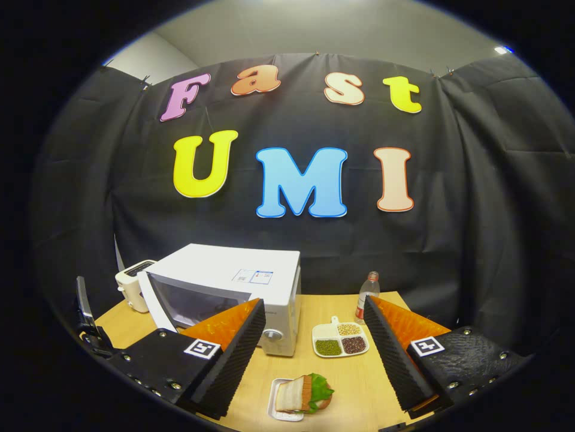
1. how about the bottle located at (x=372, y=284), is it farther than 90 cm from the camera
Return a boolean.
False
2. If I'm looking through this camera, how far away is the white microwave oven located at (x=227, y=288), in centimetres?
The white microwave oven located at (x=227, y=288) sits about 37.9 cm away.
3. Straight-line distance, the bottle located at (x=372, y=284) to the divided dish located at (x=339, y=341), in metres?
I'd say 0.216 m.
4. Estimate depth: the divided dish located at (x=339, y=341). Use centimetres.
I'd estimate 41.8 cm.
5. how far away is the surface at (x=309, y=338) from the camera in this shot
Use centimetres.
Somewhere near 45.8 cm.
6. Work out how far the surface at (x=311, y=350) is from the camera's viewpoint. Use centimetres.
Estimated at 40.5 cm.
